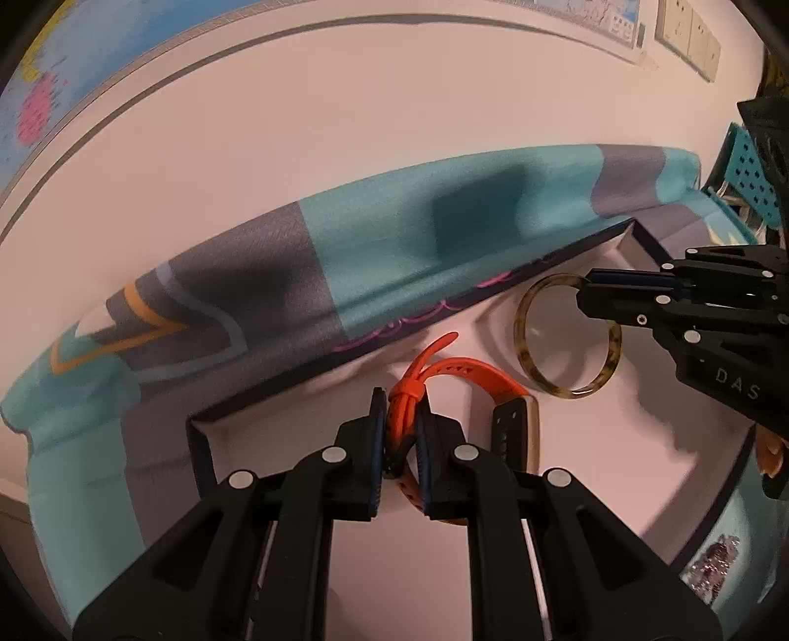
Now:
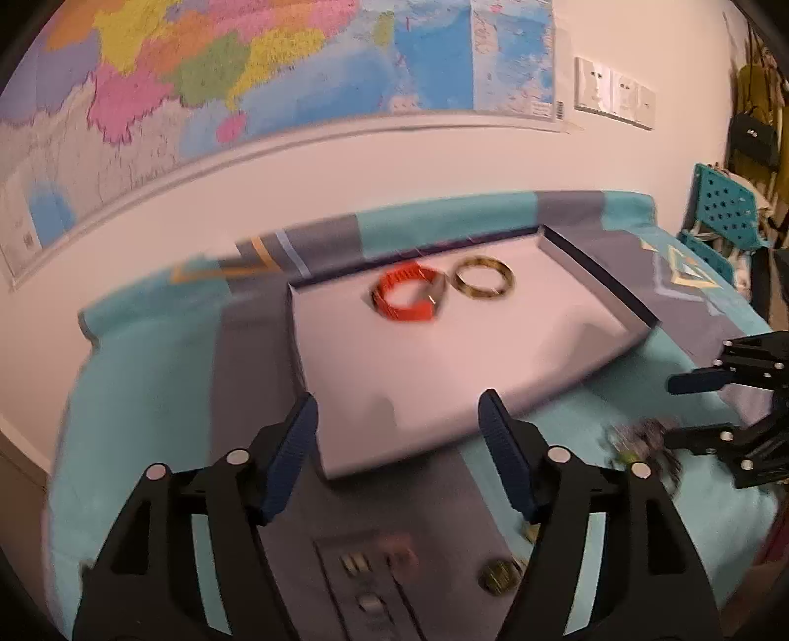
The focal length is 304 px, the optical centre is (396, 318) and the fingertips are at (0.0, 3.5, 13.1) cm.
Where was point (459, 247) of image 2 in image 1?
[518, 282]
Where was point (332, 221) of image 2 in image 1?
[253, 224]
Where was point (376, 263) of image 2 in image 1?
[364, 344]
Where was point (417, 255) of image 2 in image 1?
[441, 312]
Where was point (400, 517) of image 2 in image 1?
out of view
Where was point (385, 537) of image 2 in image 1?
out of view
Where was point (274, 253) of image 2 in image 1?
[163, 308]
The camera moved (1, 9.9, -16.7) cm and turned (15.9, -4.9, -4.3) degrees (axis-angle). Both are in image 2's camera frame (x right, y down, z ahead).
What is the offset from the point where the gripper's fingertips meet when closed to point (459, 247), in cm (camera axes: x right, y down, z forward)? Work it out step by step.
In image 1: (518, 282)
Lens distortion: small
Without the rotation = (518, 282) rotated by (-15.9, 4.9, 4.3) degrees = (550, 378)
Parallax in y = 378 - 247 = 131 px
Pixels from centre = 378 - 318 = 60 px
Depth = (focal length × move down - pixels from centre × move ahead) / parallax = (304 × 9.9 - 60 × (-16.7)) / 131 = (3009.6 - (-1002)) / 131 = 4011.6 / 131 = 30.6 cm
Right of the camera ≈ 6.6 cm
Down from the camera ≈ -7.4 cm
Offset = (right, down, depth) - fingertips = (6.6, -7.4, 30.6) - (0.0, 3.5, 13.1) = (6.6, -10.9, 17.5) cm
Between the fingers? no
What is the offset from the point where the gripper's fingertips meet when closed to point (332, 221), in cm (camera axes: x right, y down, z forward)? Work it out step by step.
In image 1: (253, 224)
Lens distortion: noticeable, but triangulation still works here
Without the rotation = (253, 224) rotated by (-15.9, 4.9, 4.3) degrees = (293, 304)
Parallax in y = 304 - 221 = 83 px
Pixels from centre = 304 - 318 = -14 px
Depth = (focal length × move down - pixels from centre × move ahead) / parallax = (304 × 9.9 - (-14) × (-16.7)) / 83 = (3009.6 - 233.8) / 83 = 2775.8 / 83 = 33.4 cm
Right of the camera ≈ -7.5 cm
Down from the camera ≈ -11.2 cm
Offset = (right, down, depth) - fingertips = (-7.5, -11.2, 33.4) - (0.0, 3.5, 13.1) = (-7.5, -14.7, 20.3) cm
Between the fingers? no
